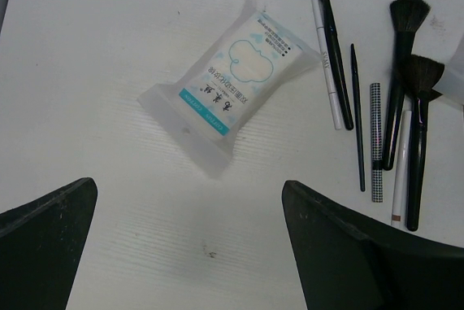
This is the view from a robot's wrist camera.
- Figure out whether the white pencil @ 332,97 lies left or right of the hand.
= right
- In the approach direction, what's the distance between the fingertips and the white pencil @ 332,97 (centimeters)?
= 18.1
